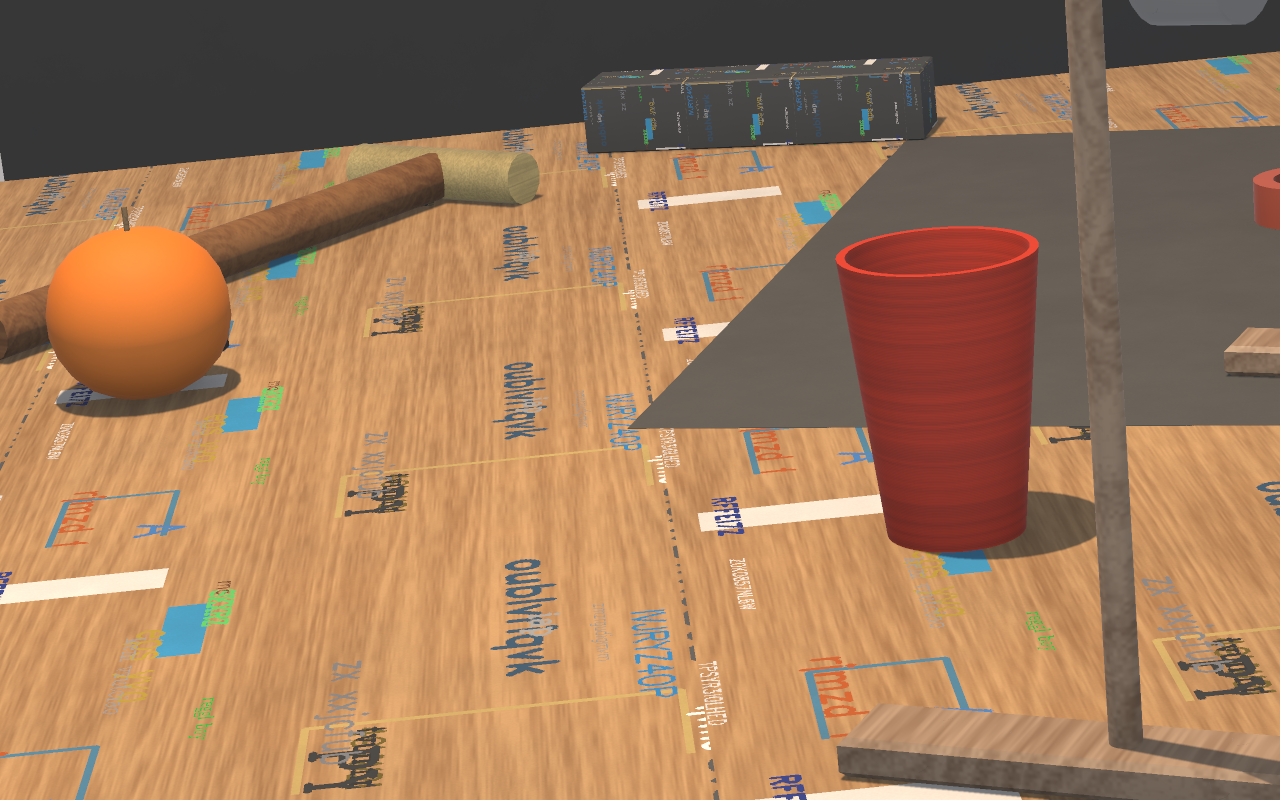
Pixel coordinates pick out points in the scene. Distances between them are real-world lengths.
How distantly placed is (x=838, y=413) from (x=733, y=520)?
12.8cm

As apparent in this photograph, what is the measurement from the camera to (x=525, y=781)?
0.938 metres

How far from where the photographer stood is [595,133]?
178.6 centimetres

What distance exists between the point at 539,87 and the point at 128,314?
0.707m

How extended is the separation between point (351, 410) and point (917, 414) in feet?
1.091

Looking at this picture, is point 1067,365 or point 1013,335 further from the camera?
point 1067,365

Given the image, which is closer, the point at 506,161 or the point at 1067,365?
the point at 1067,365

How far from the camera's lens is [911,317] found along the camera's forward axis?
1066 mm

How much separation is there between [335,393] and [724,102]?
1.520ft

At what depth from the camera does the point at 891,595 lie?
1.060 metres

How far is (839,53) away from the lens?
6.619 ft

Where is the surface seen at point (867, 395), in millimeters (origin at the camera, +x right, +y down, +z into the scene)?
(77, -2, 1094)

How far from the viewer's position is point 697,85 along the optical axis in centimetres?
176.4

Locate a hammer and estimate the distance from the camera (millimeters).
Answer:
(327, 215), 1626 millimeters

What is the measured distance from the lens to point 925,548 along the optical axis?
1098mm

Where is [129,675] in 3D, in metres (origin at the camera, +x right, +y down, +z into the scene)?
(-0.166, 0.090, 1.056)

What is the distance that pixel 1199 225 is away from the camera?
150.1 centimetres
